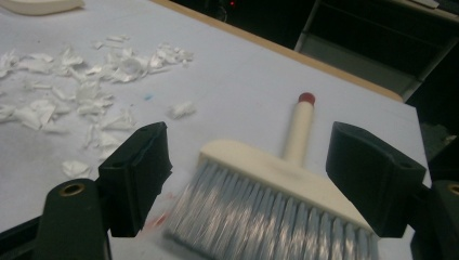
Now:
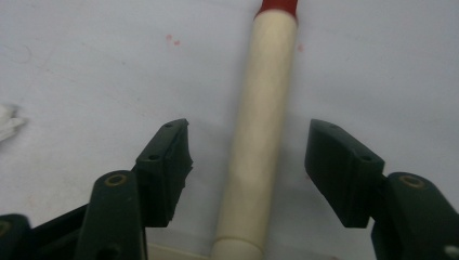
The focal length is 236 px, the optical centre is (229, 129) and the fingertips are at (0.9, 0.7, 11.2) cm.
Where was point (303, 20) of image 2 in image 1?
[316, 110]
